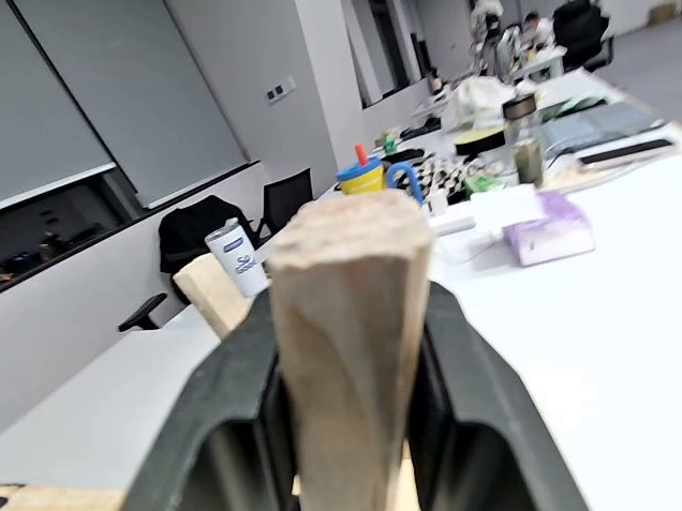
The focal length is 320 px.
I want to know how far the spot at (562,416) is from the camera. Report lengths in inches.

The spot at (562,416) sits about 10.5 inches away.

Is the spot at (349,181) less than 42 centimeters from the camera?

No

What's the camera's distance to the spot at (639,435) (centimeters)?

About 23.1 centimeters from the camera.

